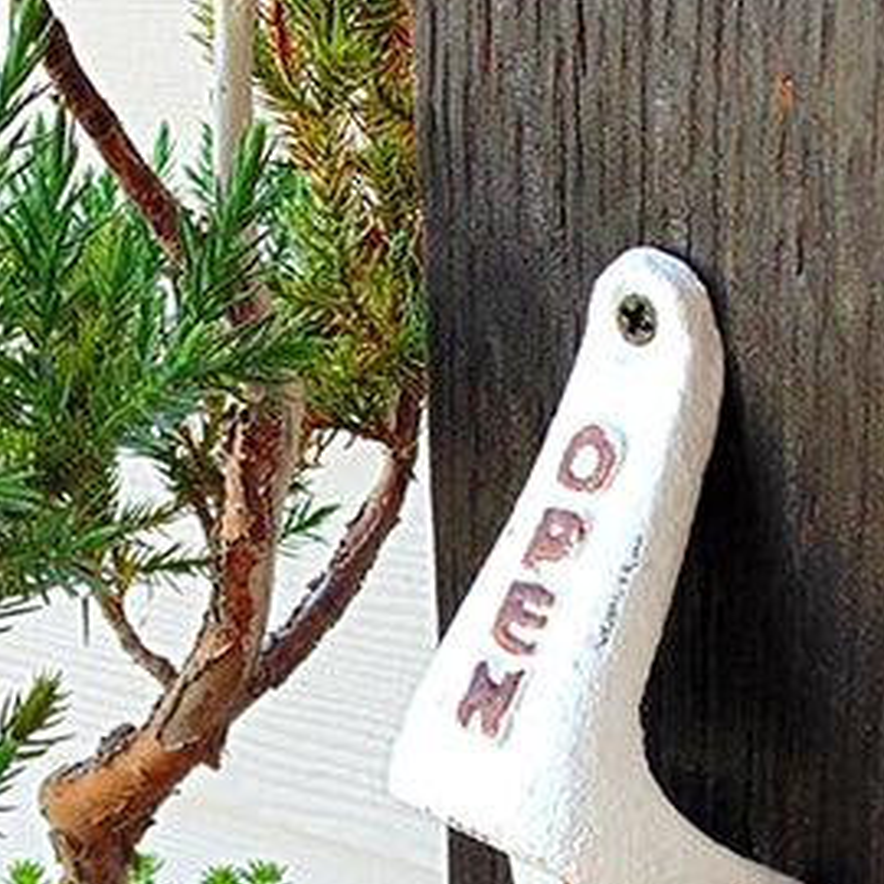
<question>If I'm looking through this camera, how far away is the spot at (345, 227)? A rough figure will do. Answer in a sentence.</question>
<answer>The spot at (345, 227) sits 540 mm from the camera.</answer>
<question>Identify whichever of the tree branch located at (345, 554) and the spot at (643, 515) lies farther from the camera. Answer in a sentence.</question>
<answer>Measured from the camera, the farther of the tree branch located at (345, 554) and the spot at (643, 515) is the tree branch located at (345, 554).</answer>
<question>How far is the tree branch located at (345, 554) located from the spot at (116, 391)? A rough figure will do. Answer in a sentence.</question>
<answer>In the real scene, the tree branch located at (345, 554) and the spot at (116, 391) are separated by 109 mm, point to point.</answer>
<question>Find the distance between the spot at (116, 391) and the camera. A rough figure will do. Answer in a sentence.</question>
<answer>The z-distance from the camera to the spot at (116, 391) is 480 mm.</answer>
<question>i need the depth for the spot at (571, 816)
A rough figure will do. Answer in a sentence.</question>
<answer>Looking through the camera, the spot at (571, 816) is about 418 mm away.</answer>
